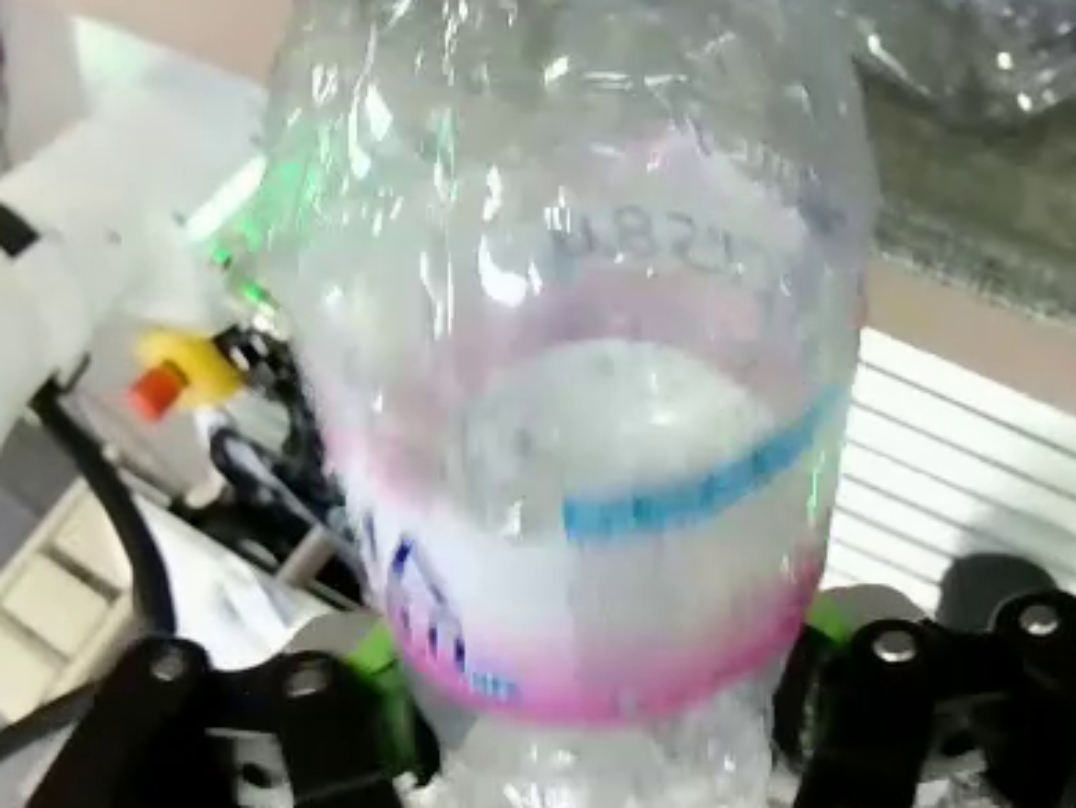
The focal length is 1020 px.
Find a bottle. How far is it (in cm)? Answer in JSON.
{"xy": [571, 181], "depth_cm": 7.2}
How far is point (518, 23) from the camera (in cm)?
7.4
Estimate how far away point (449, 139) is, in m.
0.074
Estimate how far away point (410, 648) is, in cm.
9.8
